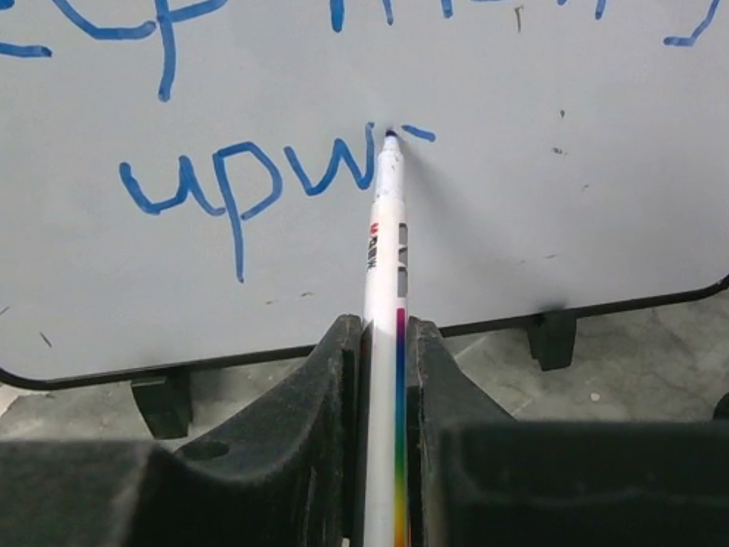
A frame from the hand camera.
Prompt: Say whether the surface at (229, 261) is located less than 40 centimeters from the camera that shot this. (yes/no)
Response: Yes

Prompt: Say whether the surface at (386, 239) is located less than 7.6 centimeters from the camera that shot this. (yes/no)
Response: No

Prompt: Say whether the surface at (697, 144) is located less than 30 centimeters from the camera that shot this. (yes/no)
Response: Yes

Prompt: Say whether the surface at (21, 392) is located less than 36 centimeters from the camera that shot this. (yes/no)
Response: Yes

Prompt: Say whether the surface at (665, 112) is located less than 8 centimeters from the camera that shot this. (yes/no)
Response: No

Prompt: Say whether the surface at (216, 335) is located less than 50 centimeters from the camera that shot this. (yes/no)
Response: Yes

